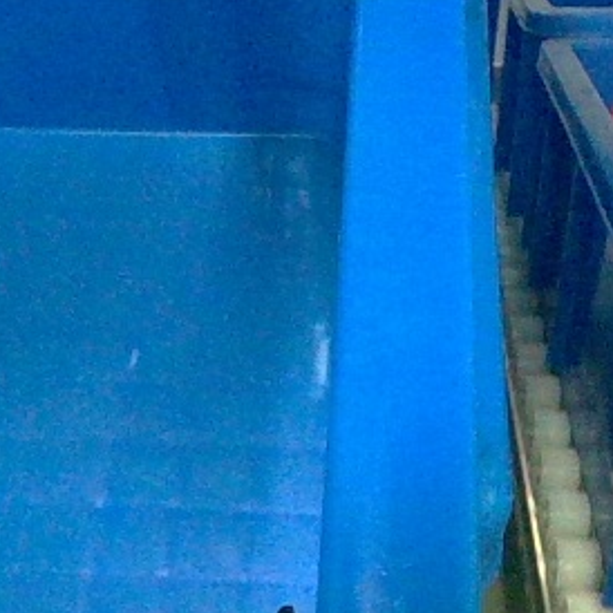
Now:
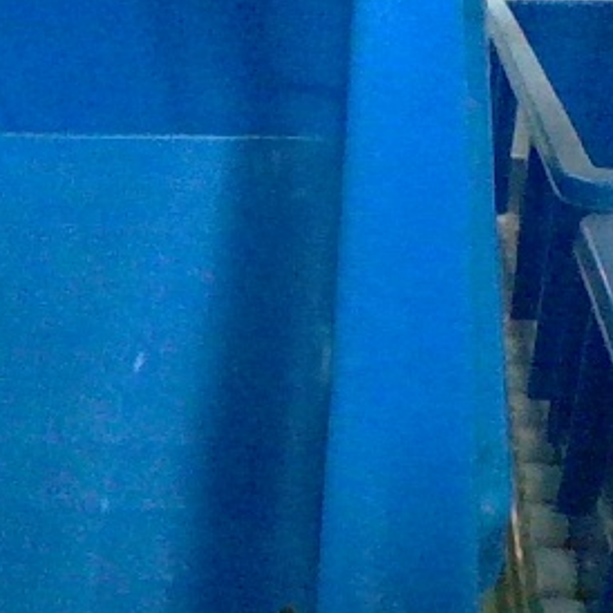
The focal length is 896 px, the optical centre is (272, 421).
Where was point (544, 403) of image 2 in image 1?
[517, 207]
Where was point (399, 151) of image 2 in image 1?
moved
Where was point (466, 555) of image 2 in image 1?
on the gripper
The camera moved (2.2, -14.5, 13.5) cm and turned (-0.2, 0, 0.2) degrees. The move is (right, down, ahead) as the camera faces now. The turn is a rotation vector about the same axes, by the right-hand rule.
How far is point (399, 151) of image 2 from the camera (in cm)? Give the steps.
Same point in image 1: it moved, so can't triangulate
Depth: about 10.8 cm
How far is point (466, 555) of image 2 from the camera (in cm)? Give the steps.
Same point in image 1: it moves with the camera, so can't triangulate
Depth: about 8.7 cm
